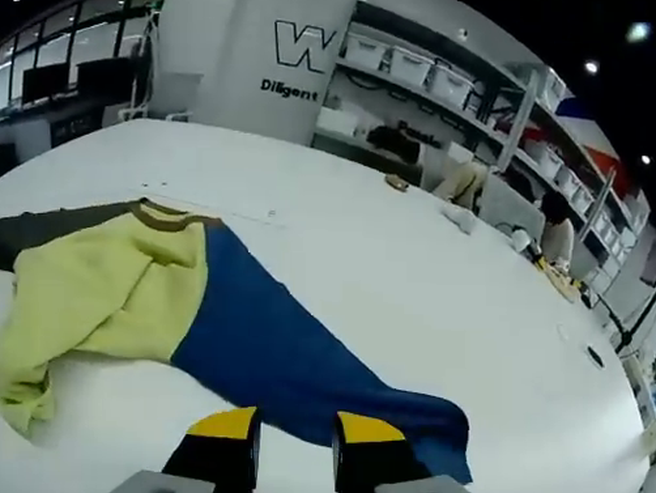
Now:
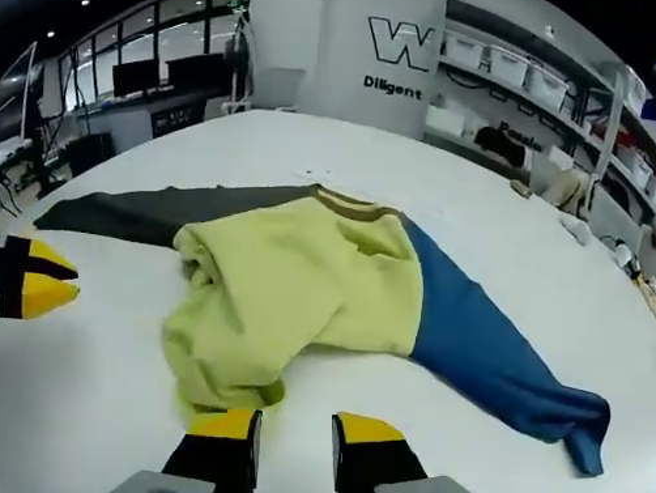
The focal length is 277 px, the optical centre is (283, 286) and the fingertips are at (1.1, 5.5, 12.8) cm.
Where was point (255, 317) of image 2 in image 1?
[25, 329]
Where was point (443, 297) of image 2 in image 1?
[231, 302]
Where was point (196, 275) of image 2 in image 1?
[17, 295]
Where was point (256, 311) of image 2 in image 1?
[29, 324]
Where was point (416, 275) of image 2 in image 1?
[200, 282]
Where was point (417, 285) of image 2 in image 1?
[198, 292]
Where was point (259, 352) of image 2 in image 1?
[26, 357]
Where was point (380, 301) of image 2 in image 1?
[157, 309]
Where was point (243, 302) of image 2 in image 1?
[20, 317]
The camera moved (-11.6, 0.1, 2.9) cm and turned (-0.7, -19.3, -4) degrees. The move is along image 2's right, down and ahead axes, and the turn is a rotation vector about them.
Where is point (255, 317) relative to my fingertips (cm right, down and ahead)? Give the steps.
Same point in image 1: (25, 329)
Lens distortion: too large to triangulate
Estimated depth ≈ 16.5 cm
Right of the camera = (x − centre x) × depth ÷ focal length = (255 − 283) × 16.5 ÷ 277 = -1.7 cm
Down from the camera = (y − centre y) × depth ÷ focal length = (317 − 286) × 16.5 ÷ 277 = 1.8 cm
Offset = (right, down, depth) − fingertips = (-1.7, 1.8, 16.5) − (1.1, 5.5, 12.8) = (-2.8, -3.7, 3.7) cm
Would the fingertips close on that exact spot? no
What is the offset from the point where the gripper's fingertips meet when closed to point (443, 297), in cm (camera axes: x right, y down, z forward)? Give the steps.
Same point in image 1: (231, 302)
Lens distortion: too large to triangulate
Estimated depth ≈ 23.4 cm
Right of the camera ≈ 15.4 cm
Down from the camera ≈ 1.0 cm
Offset = (right, down, depth) − fingertips = (15.4, 1.0, 23.4) − (1.1, 5.5, 12.8) = (14.3, -4.5, 10.6) cm
Would the fingertips close on that exact spot? no
